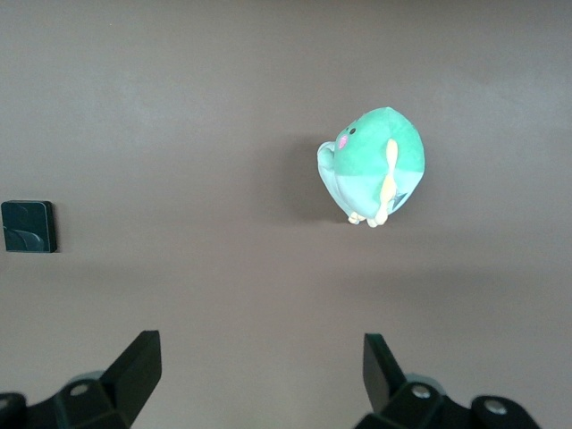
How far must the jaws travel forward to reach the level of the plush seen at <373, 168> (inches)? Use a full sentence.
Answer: Along the gripper's pointing direction, the plush seen at <373, 168> lies ahead of the fingertips by 8.7 in.
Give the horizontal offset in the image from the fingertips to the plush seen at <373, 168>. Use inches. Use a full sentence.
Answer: To be in line with the plush seen at <373, 168>, the fingertips should slide 4.1 in right.
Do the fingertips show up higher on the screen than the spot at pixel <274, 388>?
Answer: Yes.
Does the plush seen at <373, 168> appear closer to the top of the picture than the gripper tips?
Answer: Yes.
